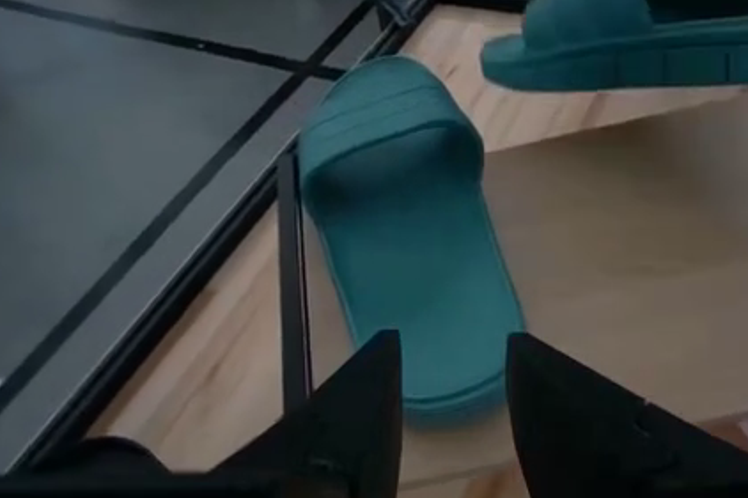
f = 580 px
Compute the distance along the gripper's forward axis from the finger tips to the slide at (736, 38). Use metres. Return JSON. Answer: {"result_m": 0.159}
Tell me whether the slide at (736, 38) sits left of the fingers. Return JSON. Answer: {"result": false}
